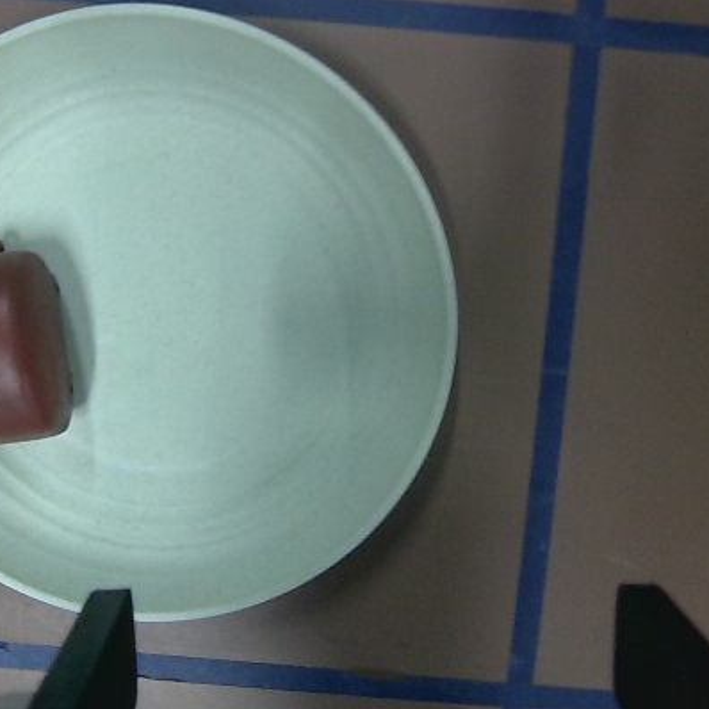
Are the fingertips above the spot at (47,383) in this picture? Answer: No.
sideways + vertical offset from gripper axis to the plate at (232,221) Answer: The in-plane displacement from the gripper axis to the plate at (232,221) amounts to 38 mm to the left and 76 mm up.
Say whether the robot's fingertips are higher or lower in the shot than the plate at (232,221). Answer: In the shot, the robot's fingertips appear lower than the plate at (232,221).
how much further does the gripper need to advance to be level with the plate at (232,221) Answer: Around 129 mm to go.
